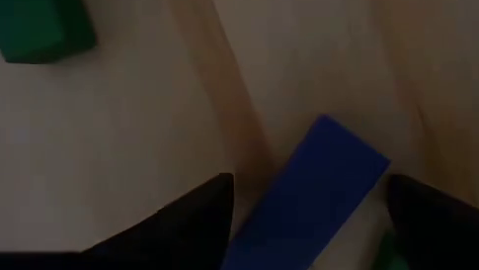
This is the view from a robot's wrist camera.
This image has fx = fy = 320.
Suppose the blue block @ (297, 216) gets packed so it sits right over the green block @ (31, 13). In the photo, does the blue block @ (297, 216) move right or left?
Answer:
Left.
If a laser dot intended for the blue block @ (297, 216) fell on the green block @ (31, 13), would the dot be off to the left or right of where it should be?
Answer:
Left.
